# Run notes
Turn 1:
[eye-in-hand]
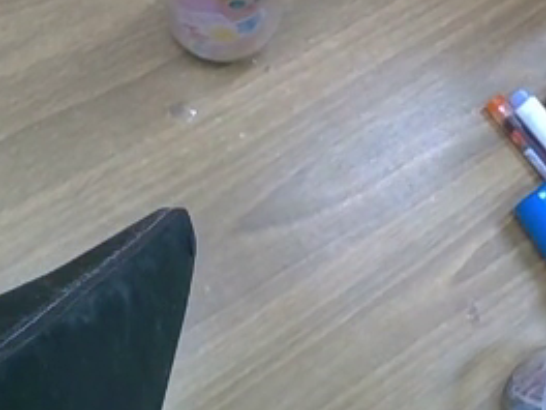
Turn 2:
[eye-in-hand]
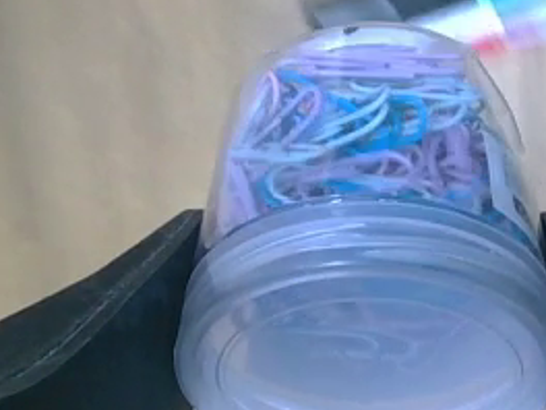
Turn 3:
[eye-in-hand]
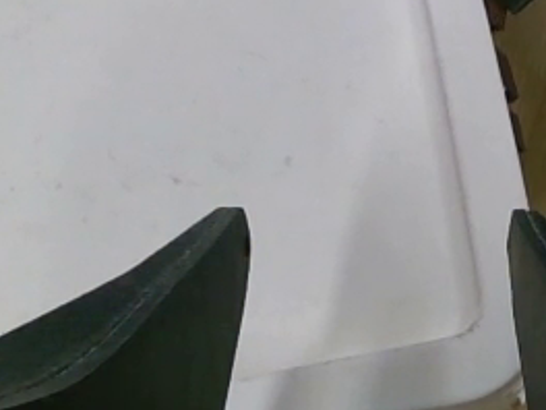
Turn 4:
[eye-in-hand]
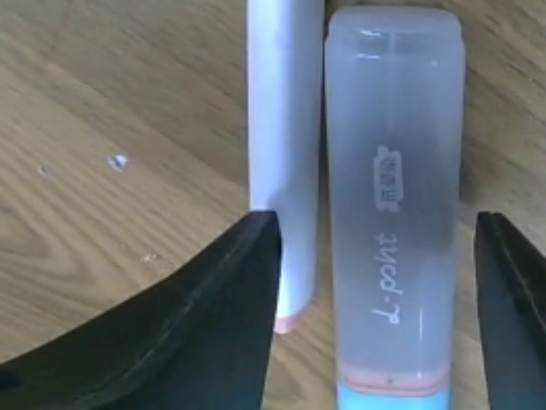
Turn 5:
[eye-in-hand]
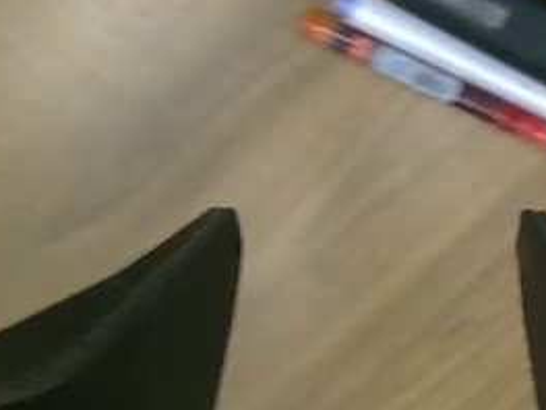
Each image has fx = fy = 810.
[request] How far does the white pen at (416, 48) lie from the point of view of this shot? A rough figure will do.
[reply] ~269 millimetres
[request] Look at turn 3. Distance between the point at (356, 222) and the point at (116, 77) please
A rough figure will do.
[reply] ~86 millimetres
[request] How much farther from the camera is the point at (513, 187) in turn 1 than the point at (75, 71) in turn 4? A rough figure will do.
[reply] 204 millimetres
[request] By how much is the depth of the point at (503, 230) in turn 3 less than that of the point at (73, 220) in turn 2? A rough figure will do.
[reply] 251 millimetres
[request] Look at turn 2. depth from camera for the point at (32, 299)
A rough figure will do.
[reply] ~474 millimetres
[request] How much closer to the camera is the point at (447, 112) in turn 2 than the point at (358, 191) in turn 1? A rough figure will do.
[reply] 229 millimetres
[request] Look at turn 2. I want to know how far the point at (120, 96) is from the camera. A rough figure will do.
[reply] ~404 millimetres
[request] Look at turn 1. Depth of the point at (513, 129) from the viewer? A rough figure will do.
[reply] ~362 millimetres
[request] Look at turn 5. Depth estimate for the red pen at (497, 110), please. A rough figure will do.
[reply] ~276 millimetres
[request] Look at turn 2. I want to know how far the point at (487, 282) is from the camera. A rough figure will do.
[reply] ~108 millimetres
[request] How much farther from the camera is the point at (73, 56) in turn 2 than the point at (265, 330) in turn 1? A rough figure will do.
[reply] 65 millimetres
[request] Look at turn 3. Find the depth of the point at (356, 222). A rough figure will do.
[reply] ~218 millimetres
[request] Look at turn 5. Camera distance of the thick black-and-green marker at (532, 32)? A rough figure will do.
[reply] ~257 millimetres
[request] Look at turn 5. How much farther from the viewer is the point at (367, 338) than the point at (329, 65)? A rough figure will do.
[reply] ~45 millimetres
